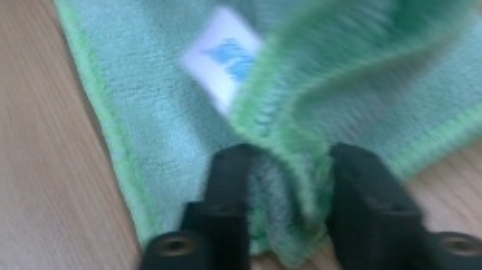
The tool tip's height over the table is 1.8 centimeters.
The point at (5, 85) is 0.0 centimeters above the table.
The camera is 12.4 centimeters above the table.
